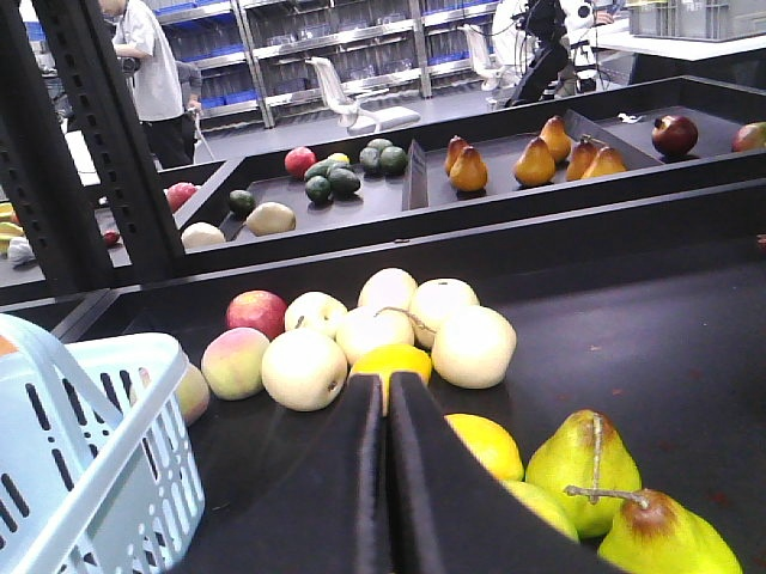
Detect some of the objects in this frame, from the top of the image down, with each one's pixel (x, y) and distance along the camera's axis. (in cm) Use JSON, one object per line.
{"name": "dark red apple", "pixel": [673, 135], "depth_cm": 109.4}
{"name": "dark red apple", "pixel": [752, 135], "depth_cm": 94.8}
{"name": "dark red apple", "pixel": [298, 160], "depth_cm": 149.2}
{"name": "pale yellow round fruit", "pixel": [395, 287], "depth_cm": 69.6}
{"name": "pale yellow round fruit", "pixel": [432, 301], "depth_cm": 64.7}
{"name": "dark red apple", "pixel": [263, 311], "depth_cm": 72.0}
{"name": "pale yellow round fruit", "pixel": [363, 329], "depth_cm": 62.3}
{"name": "pale yellow round fruit", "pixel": [474, 347], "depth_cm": 55.7}
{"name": "pale yellow round fruit", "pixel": [382, 361], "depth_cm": 56.3}
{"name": "pale yellow round fruit", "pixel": [302, 368], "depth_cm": 57.8}
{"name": "pale yellow round fruit", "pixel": [491, 444], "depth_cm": 43.7}
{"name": "green pear", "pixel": [587, 450], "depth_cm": 38.9}
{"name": "white plastic basket", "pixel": [99, 475], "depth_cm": 33.1}
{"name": "green pear", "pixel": [651, 532], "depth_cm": 31.7}

